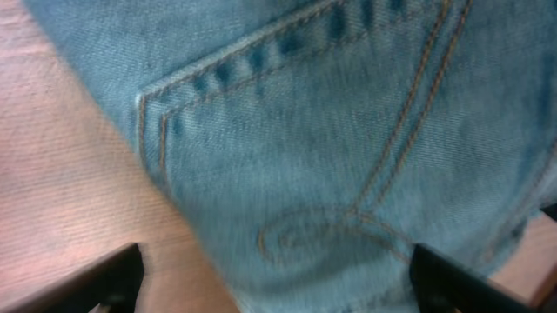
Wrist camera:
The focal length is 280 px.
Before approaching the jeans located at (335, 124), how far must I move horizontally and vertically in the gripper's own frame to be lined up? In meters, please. To center the jeans located at (335, 124) on the tool axis, the gripper moves 0.027 m right and 0.027 m up.
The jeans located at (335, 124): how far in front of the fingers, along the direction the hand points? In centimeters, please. The axial distance from the jaws to the jeans located at (335, 124) is 5.7 cm.
